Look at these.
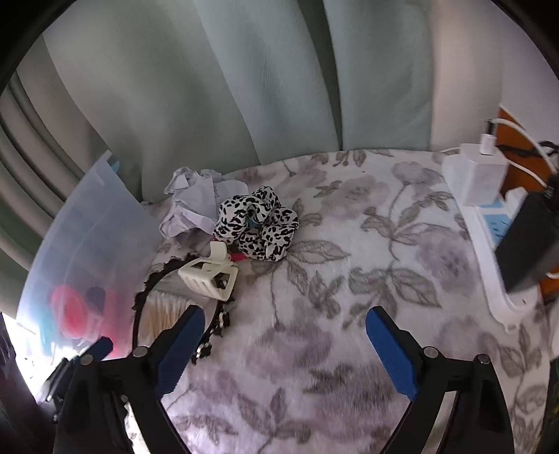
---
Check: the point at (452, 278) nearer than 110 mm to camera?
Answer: nope
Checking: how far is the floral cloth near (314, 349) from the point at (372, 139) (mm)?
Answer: 247
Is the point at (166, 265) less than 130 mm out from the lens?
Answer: nope
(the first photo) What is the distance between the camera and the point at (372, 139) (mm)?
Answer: 233
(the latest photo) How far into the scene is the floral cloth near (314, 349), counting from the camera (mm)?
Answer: 148
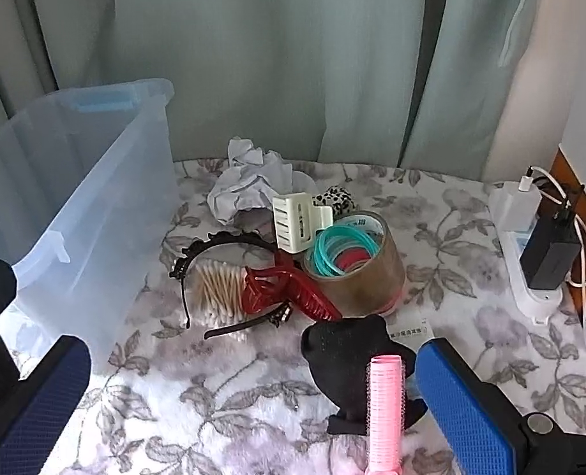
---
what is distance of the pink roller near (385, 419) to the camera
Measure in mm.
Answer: 241
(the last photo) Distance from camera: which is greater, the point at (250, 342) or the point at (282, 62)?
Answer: point at (282, 62)
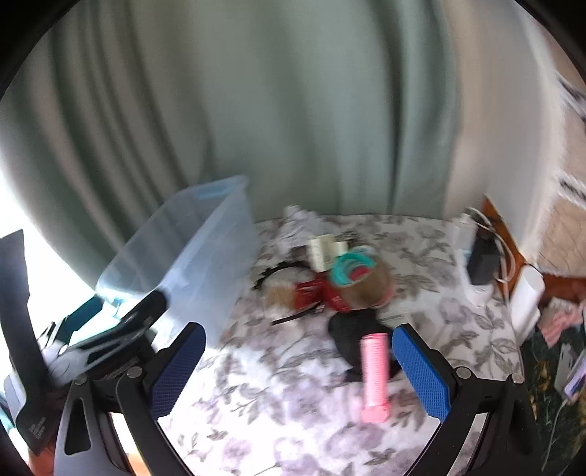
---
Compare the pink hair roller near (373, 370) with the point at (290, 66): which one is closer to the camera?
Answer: pink hair roller near (373, 370)
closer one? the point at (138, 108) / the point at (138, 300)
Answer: point at (138, 300)
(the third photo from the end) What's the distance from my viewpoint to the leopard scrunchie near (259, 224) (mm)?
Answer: 198
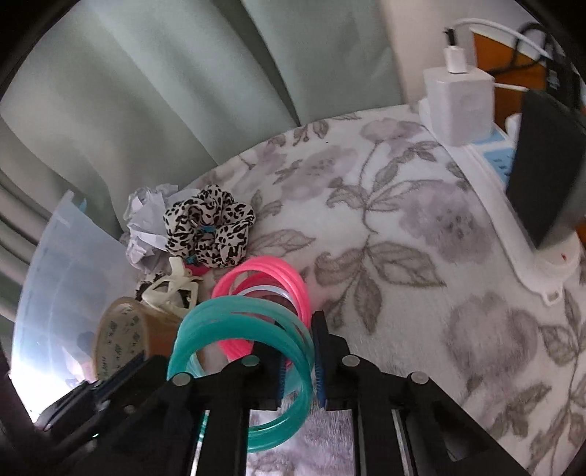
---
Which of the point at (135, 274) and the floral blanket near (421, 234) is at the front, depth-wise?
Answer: floral blanket near (421, 234)
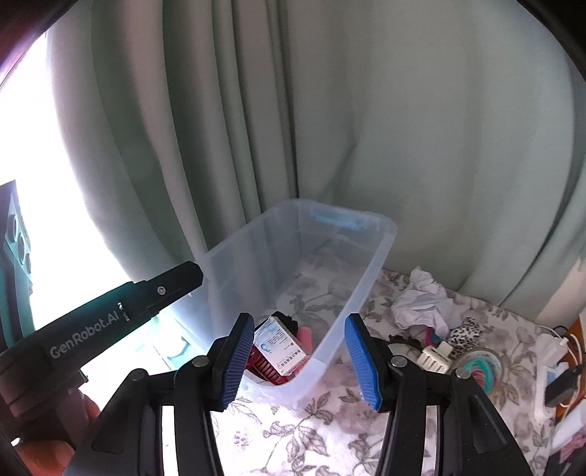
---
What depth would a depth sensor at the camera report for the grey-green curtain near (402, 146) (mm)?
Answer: 290
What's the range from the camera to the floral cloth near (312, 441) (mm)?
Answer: 201
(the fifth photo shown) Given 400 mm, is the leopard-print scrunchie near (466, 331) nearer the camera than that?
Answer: yep
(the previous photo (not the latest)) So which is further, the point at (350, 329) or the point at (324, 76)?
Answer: point at (324, 76)
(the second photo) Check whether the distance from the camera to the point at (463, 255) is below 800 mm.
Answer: yep
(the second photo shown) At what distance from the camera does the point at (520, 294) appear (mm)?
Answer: 362
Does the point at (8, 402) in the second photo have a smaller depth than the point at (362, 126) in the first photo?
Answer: yep
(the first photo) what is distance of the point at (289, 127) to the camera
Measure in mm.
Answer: 226
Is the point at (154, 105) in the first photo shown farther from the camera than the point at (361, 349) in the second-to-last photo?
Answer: yep
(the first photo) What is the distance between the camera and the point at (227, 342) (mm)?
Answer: 174
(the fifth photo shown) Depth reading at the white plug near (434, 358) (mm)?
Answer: 240
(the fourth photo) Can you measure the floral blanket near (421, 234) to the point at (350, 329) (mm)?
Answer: 72
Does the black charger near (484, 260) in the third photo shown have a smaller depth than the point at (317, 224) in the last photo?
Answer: yep
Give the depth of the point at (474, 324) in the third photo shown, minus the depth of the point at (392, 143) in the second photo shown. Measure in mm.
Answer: -230
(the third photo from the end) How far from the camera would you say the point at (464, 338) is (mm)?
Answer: 243
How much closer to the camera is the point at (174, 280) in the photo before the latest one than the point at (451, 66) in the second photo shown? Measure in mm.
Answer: 210
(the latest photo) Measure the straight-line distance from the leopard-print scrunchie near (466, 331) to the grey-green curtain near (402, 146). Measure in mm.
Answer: 293
